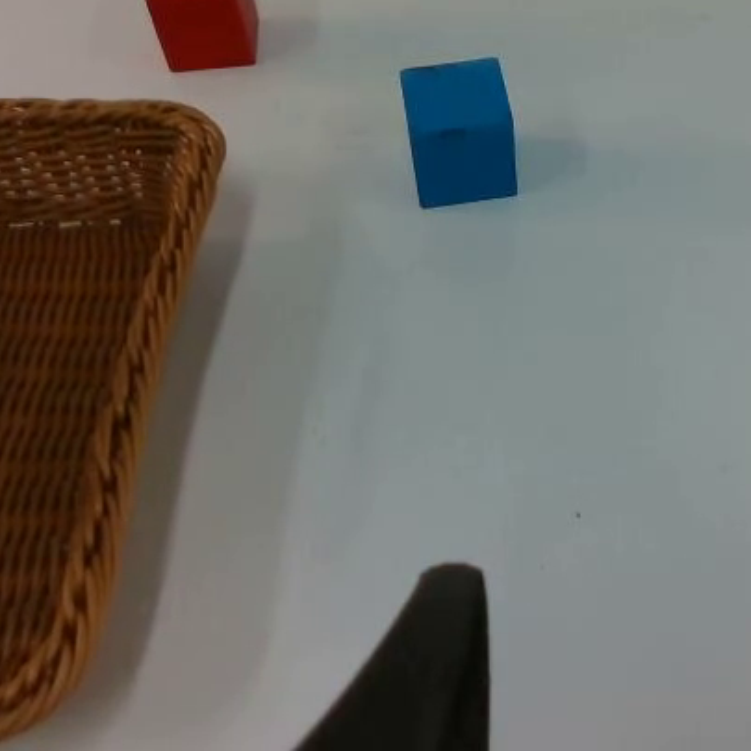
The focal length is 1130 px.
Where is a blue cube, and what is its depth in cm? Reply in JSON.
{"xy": [458, 134], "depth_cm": 52.7}
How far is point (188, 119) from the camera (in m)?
0.52
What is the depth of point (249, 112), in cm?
62.1
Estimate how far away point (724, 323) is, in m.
0.51
